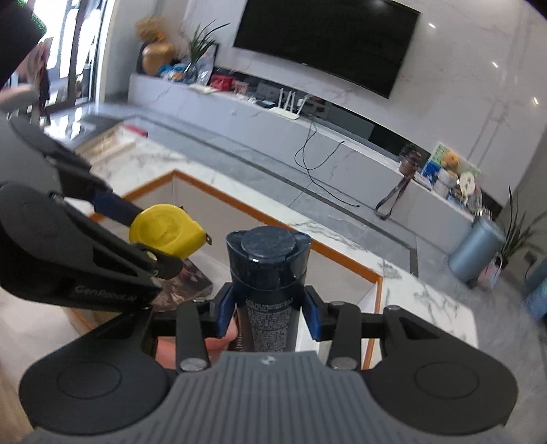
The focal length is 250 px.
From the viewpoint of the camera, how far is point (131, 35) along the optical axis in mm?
1650

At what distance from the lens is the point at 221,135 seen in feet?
5.825

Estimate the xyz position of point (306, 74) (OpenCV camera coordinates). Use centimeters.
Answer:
(25.6, -108.1, 153.1)

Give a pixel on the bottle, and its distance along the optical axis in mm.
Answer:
(268,273), 106 mm

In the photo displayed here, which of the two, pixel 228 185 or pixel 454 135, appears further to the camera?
pixel 454 135

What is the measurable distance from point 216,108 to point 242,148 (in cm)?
37.8

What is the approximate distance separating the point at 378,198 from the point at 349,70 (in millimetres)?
847

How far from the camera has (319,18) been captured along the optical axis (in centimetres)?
120.1

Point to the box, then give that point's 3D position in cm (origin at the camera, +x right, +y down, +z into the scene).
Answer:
(342,256), at (7.8, 2.8, 26.8)

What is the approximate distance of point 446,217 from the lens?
4.437ft

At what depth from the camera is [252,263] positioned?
106 mm

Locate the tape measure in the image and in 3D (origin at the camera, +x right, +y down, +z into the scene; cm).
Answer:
(164,230), at (-7.6, -0.1, 17.4)

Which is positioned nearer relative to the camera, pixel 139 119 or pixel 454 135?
pixel 454 135

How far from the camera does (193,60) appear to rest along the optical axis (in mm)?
1685

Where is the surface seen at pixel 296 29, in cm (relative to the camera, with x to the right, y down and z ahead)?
(18.1, -133.2, 130.3)

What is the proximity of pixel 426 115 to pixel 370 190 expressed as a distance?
0.655m

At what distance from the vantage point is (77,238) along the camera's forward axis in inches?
2.87

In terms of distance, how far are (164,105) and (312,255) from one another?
212.8 cm

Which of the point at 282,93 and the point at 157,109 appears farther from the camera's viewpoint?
the point at 157,109

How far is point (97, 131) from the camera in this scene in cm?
47.1
